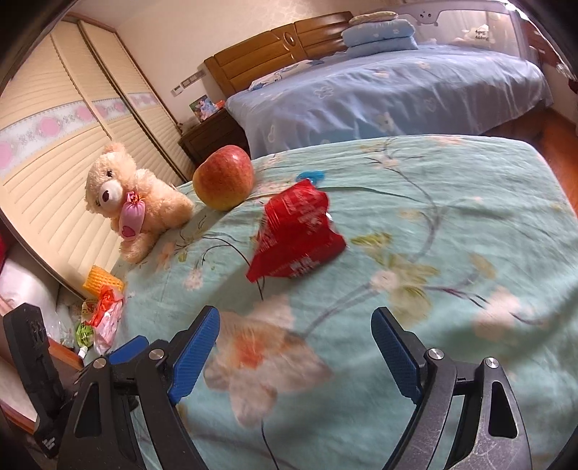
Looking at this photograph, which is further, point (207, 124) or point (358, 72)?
point (207, 124)

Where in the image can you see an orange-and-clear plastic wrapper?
[107, 318]

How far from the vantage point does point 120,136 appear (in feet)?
2.663

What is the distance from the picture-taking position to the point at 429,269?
12.6cm

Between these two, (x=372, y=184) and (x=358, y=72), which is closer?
(x=372, y=184)

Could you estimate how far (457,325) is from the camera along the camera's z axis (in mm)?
92

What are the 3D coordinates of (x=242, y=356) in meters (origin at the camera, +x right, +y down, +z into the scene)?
(-0.037, 0.079, 0.146)

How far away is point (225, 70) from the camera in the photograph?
1476 millimetres

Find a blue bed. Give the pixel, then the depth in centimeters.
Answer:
[379, 94], 32.2 centimeters

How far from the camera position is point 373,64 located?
0.368 m

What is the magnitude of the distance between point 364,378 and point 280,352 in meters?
0.058

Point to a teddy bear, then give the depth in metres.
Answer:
[130, 203], 0.269 metres

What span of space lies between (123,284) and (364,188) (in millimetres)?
403

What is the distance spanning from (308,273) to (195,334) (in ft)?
0.332

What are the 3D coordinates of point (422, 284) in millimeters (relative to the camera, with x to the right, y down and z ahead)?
(82, 23, 122)

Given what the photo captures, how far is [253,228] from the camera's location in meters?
0.236

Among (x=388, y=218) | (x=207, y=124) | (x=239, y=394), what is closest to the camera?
(x=239, y=394)

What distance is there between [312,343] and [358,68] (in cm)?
54.2

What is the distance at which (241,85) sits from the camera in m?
1.604

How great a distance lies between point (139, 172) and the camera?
0.278 meters

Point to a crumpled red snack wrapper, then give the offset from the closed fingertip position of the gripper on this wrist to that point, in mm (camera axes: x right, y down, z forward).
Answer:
[294,235], offset (0, -44, 17)

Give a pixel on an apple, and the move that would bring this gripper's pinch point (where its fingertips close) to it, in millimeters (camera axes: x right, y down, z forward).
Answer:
(224, 177), offset (-82, -119, 117)
